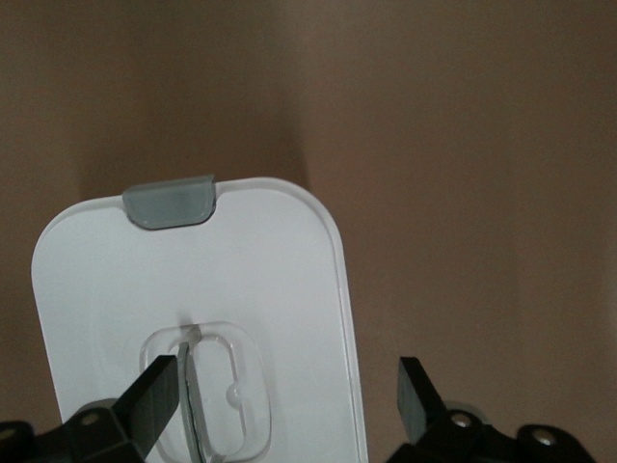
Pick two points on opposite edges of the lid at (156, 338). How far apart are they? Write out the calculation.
Actual size: about 23.4 cm
Endpoints: (47, 352), (351, 315)
Size in pixels = sqrt((351 - 47)^2 + (352 - 315)^2) = 306 px
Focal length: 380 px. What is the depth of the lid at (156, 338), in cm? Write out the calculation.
Distance from the camera = focal length * actual size / size in pixels = 380 * 23.4 / 306 = 29.1 cm
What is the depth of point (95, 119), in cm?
40.6
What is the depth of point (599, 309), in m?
0.439
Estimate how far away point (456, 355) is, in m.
0.444
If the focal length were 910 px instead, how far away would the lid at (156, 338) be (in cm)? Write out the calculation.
Distance from the camera = focal length * actual size / size in pixels = 910 * 23.4 / 306 = 69.6 cm
